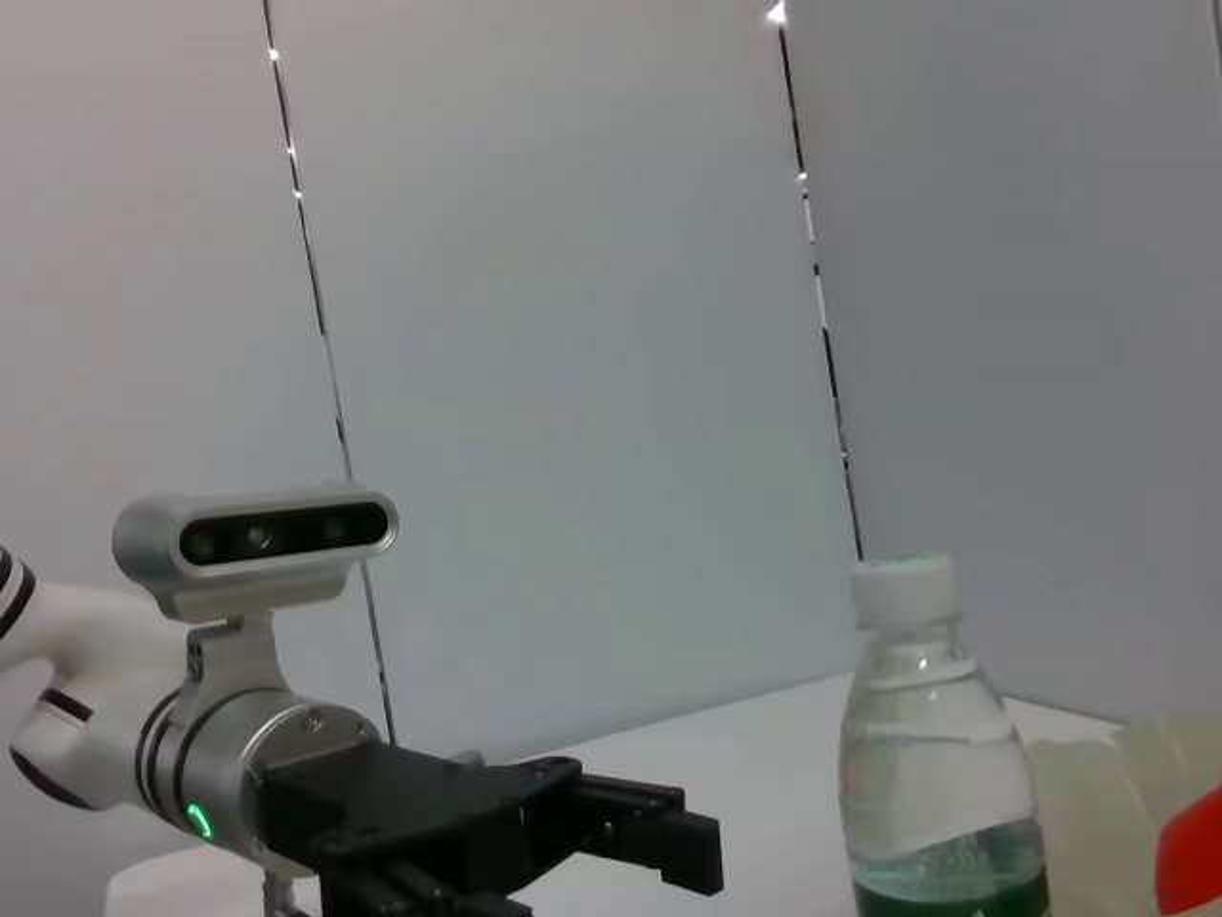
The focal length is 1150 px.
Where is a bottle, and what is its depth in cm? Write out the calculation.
Pixel: (944, 841)
Opposite edges: (840, 751), (1015, 731)
Size in the image = sqrt((1015 - 840)^2 + (751 - 731)^2) = 176 px
Real size ≈ 5.5 cm
Depth = focal length * real size / size in the image = 1150 * 5.5 / 176 = 35.9 cm
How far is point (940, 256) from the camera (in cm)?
84.2
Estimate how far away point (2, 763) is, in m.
0.781
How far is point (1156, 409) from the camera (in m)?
0.685
